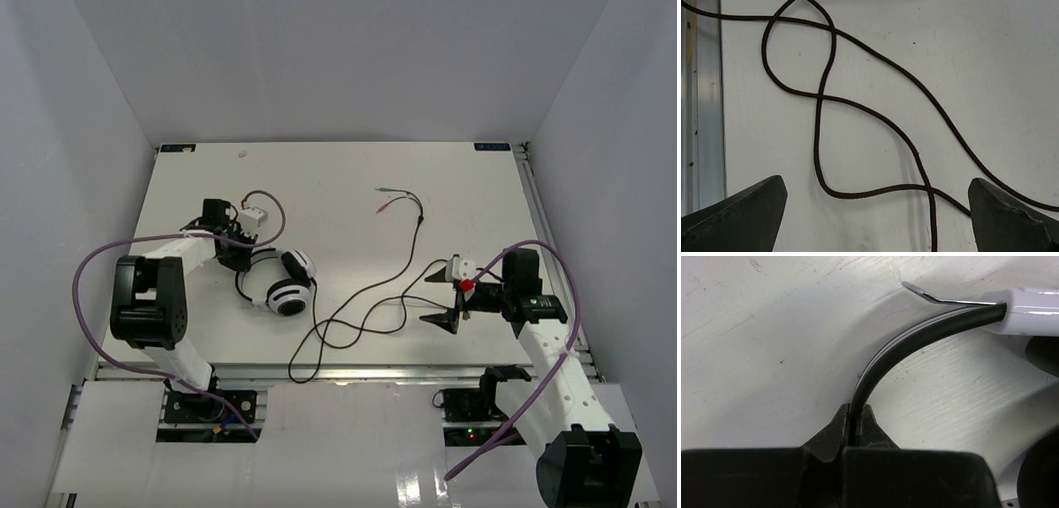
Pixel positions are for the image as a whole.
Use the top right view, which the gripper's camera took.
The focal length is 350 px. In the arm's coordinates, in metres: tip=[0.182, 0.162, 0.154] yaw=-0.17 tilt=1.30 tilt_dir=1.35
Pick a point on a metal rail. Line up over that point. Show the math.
Metal rail: pixel (696, 108)
Where the gripper would land: (850, 236)
Offset right in the picture ≈ -0.137 m
Offset up in the picture ≈ 0.102 m
Picture right, in the arm's axes = (cos(yaw), sin(yaw)) = (cos(-0.17), sin(-0.17)) = (0.986, -0.169)
Picture up, in the arm's axes = (-sin(yaw), cos(yaw)) = (0.169, 0.986)
Move = offset right · picture right + offset up · picture up = -0.137 · (0.986, -0.169) + 0.102 · (0.169, 0.986) = (-0.118, 0.124) m
Target = tip + move = (0.182, 0.162) + (-0.118, 0.124) = (0.064, 0.286) m
Distance to move = √((-0.118)² + 0.124²) = 0.171 m
Lined up to begin with (within 0.02 m)? 0.171 ≥ 0.02, so no
